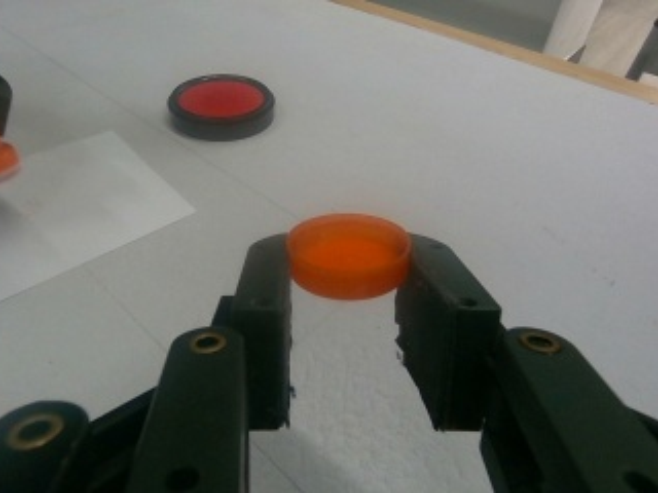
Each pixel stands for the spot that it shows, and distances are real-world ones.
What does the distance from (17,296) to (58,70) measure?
0.23 meters

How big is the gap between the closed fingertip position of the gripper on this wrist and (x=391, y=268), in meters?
0.02

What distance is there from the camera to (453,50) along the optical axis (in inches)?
16.04

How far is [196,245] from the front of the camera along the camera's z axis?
0.680 feet

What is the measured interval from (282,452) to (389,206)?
0.14 metres

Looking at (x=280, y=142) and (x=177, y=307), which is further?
(x=280, y=142)

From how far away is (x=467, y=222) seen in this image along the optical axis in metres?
0.23

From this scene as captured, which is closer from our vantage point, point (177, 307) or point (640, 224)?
point (177, 307)

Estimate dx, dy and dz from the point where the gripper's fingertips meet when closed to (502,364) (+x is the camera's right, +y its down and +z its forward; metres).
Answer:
(0.024, 0.012, -0.043)

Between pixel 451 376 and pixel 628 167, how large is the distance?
27.5 centimetres

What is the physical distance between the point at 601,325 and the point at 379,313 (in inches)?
3.68

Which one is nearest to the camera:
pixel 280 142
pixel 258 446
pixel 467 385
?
pixel 467 385

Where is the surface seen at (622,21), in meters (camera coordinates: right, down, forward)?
(1.344, -1.036, 2.113)

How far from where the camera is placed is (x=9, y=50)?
345 millimetres

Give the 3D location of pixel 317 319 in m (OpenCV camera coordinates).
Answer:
(-0.005, 0.030, 0.182)

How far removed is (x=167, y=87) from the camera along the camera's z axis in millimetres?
319

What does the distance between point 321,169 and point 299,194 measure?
0.090 feet

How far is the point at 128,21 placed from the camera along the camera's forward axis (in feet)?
1.34

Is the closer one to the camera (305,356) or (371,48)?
(305,356)

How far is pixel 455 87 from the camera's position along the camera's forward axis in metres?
0.35

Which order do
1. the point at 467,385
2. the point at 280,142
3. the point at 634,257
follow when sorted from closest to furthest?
the point at 467,385, the point at 634,257, the point at 280,142

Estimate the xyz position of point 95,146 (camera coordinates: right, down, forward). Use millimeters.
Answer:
(-139, -60, 259)

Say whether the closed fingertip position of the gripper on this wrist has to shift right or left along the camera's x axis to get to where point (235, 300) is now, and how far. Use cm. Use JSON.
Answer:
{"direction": "left", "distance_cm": 1.9}

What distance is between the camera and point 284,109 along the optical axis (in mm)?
307

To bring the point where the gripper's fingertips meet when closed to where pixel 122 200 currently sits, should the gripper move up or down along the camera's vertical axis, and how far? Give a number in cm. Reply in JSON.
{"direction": "up", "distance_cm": 3.0}

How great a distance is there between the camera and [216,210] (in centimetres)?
22.6

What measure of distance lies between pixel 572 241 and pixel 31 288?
25.3 centimetres
